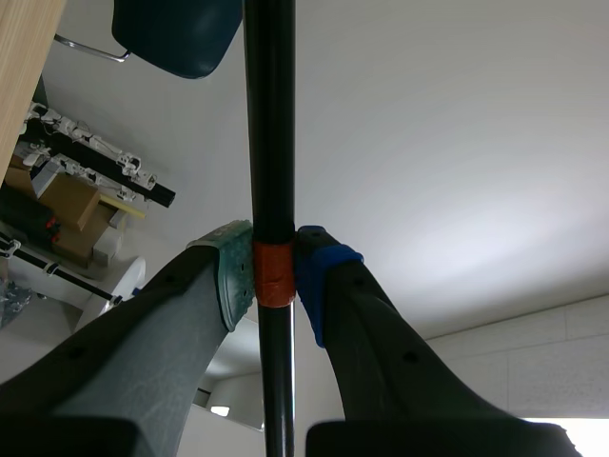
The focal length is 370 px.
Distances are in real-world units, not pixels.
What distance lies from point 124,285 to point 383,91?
1745 mm

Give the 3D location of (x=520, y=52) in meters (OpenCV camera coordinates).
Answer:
(0.535, -0.444, 0.940)

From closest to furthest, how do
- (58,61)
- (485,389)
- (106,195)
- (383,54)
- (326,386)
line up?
(383,54) → (58,61) → (485,389) → (106,195) → (326,386)

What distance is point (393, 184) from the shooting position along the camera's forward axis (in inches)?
56.92

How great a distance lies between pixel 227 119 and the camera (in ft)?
4.780

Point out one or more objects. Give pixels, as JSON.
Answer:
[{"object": "orange band", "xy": [273, 276]}]

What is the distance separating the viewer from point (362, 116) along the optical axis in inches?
49.17

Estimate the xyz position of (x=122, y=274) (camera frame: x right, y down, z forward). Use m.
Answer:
(-1.026, 0.263, 2.016)

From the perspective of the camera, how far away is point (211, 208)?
2008 millimetres

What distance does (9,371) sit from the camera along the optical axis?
6.623 feet

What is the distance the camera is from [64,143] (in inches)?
65.60

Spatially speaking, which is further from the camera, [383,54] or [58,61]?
[58,61]

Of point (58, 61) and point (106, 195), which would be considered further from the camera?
point (106, 195)

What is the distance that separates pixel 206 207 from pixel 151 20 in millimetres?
1351

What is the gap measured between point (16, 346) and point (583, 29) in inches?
111.11

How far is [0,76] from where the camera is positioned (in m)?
0.359

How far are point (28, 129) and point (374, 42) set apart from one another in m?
1.529

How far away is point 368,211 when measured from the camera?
63.90 inches
